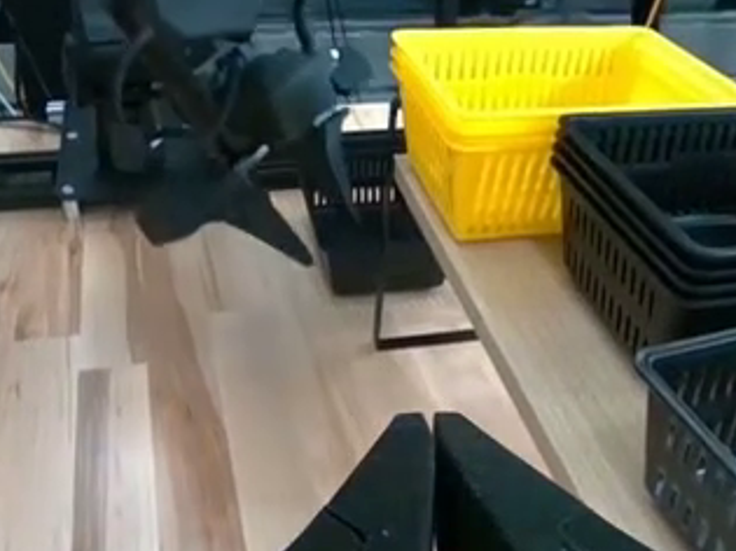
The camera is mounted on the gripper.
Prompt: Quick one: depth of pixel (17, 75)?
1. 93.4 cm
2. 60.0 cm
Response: 1

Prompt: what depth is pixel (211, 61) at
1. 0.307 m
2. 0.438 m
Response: 2

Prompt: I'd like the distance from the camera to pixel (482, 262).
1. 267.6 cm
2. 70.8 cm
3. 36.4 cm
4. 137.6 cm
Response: 3

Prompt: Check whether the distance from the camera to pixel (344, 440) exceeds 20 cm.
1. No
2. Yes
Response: 2

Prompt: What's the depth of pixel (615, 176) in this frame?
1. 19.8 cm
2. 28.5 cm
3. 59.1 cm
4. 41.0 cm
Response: 2

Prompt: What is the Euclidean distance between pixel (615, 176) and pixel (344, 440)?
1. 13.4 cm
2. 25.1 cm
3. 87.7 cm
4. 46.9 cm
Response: 2

